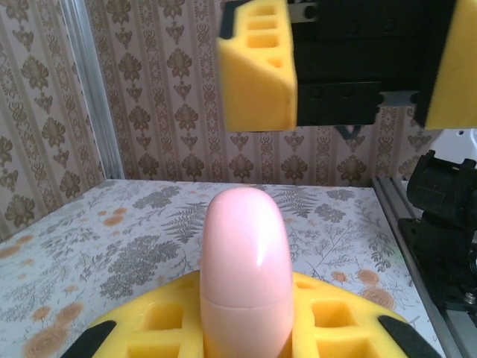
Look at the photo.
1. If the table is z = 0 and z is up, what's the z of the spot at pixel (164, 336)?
around 23.7 cm
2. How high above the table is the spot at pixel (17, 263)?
around 0.0 cm
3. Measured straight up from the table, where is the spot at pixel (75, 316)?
around 0.0 cm
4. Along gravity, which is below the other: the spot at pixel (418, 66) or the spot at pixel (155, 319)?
the spot at pixel (155, 319)
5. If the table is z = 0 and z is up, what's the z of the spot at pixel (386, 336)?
around 23.5 cm
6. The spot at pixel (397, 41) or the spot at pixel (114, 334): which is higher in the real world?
the spot at pixel (397, 41)
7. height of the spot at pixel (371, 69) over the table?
around 27.8 cm
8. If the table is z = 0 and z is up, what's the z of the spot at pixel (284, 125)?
around 26.7 cm
